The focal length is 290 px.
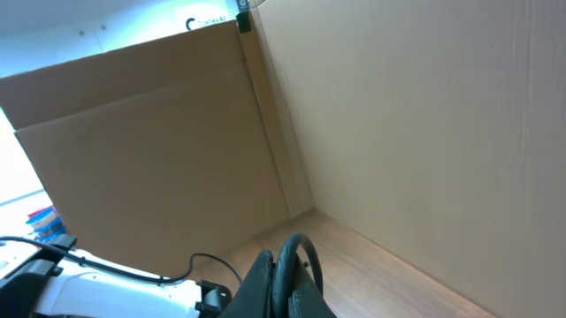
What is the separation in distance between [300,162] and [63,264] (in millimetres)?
845

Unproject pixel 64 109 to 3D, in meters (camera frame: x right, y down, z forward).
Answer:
(-0.597, -0.137, 0.785)

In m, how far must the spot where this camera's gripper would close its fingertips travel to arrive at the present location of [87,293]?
0.345

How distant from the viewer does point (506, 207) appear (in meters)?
0.461

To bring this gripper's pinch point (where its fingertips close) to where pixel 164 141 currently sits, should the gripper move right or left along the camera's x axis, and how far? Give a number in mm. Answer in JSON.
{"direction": "left", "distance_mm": 362}

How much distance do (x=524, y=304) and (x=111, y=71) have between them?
1.091 m

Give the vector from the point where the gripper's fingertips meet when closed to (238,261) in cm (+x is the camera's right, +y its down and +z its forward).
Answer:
(-14.0, 31.3, 86.4)

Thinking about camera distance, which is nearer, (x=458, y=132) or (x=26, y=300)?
(x=26, y=300)

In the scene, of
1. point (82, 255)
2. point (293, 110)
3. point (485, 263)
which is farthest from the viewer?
point (293, 110)

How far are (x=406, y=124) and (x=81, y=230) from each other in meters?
0.926

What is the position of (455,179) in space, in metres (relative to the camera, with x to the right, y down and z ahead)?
(0.325, 0.040, 0.527)

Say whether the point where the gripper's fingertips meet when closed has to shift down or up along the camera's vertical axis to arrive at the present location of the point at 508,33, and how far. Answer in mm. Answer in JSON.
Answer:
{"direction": "up", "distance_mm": 199}

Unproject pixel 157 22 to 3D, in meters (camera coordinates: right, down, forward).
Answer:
(-0.819, -0.911, 1.906)

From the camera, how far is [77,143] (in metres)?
0.806

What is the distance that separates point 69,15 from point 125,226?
1.557 meters

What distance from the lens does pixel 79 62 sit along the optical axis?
787 mm

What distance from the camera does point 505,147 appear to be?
0.428 metres

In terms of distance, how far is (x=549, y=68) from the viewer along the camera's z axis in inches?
13.72

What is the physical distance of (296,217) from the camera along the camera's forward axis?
1.126 metres

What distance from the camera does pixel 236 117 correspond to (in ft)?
3.232

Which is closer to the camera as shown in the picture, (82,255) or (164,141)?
(82,255)

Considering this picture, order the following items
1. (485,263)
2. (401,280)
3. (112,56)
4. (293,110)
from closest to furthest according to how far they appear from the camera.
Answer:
(485,263), (401,280), (112,56), (293,110)

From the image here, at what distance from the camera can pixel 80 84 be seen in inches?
31.22

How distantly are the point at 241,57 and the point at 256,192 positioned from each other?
1.555ft

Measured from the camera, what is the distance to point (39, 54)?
1674 millimetres

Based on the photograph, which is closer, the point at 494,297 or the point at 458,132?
the point at 458,132
